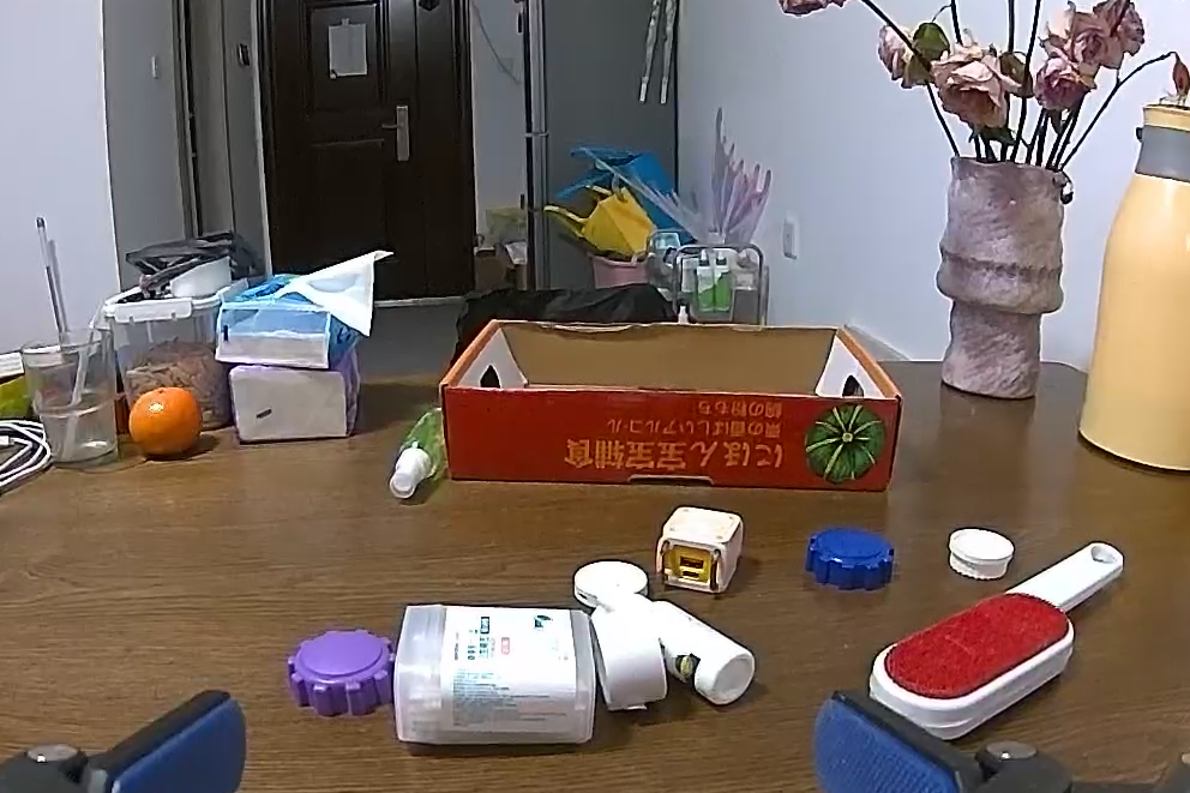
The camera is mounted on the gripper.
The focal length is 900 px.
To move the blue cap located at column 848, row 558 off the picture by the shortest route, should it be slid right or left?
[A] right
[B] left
A
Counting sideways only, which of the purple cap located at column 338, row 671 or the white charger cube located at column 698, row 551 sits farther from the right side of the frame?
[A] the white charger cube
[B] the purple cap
B
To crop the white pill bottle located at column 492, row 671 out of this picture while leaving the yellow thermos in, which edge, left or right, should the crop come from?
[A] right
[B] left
B
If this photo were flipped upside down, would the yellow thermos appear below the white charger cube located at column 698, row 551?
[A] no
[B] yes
B
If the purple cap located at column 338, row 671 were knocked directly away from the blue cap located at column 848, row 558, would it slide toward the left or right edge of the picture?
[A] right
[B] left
B
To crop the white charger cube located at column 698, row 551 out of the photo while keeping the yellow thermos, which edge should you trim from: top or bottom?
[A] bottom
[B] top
A
